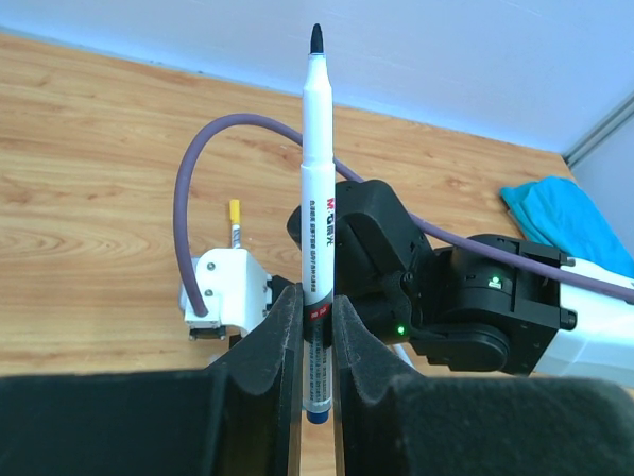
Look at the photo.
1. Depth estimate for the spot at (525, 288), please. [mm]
About 241 millimetres
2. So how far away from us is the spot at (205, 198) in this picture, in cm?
About 53.5 centimetres
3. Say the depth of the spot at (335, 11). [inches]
About 25.3 inches
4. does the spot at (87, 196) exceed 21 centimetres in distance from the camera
Yes
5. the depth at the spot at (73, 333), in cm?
About 39.1 centimetres
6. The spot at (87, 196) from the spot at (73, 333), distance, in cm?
About 16.8 centimetres
